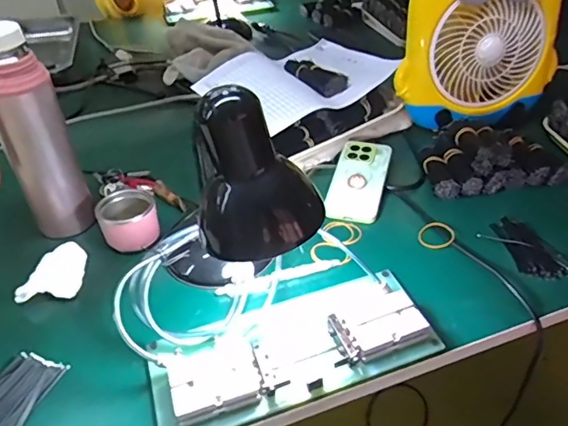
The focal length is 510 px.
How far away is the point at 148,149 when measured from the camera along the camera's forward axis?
889 mm

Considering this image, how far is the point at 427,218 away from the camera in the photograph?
675 mm

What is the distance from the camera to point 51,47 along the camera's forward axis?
1.244 meters

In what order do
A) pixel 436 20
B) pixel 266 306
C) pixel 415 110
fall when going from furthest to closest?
1. pixel 415 110
2. pixel 436 20
3. pixel 266 306

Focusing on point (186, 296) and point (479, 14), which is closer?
point (186, 296)

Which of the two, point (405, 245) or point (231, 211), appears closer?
point (231, 211)

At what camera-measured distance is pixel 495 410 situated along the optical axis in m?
1.164

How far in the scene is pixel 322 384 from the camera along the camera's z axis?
1.552 ft

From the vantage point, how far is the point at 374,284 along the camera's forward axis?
1.783 feet

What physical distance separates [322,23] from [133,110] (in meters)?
0.606

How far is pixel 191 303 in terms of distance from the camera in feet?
1.922

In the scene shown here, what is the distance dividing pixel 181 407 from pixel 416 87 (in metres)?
0.593

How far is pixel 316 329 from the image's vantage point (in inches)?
20.40

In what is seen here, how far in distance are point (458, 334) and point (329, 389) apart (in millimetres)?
157

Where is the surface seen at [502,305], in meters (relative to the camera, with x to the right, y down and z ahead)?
(0.242, 0.103, 0.550)

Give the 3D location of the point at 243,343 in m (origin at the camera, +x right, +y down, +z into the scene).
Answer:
(-0.039, 0.127, 0.499)

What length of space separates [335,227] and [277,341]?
207 millimetres

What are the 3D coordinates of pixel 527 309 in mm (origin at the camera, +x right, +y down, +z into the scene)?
(263, 104, 536)

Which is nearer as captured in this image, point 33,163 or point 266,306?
point 266,306

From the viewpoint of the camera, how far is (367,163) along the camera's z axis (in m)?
0.741

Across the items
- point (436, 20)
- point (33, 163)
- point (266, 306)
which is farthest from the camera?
point (436, 20)

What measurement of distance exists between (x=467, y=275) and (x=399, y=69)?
376 millimetres

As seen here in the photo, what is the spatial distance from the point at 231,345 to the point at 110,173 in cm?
37.2
